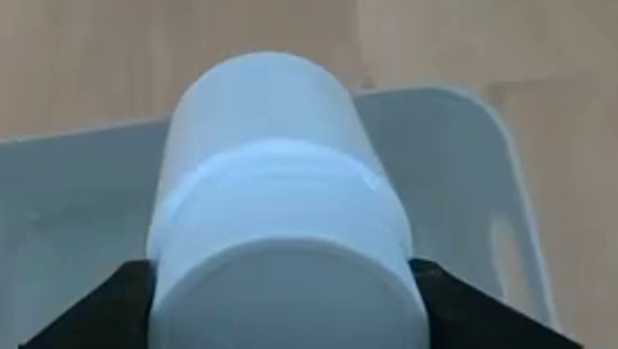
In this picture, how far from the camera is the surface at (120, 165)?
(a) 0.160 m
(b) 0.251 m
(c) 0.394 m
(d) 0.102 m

(b) 0.251 m

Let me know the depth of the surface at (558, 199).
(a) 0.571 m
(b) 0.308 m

(b) 0.308 m

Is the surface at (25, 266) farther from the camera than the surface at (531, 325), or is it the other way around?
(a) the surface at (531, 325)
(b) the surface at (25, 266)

(b) the surface at (25, 266)

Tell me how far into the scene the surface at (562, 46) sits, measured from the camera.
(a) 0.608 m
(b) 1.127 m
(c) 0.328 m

(c) 0.328 m

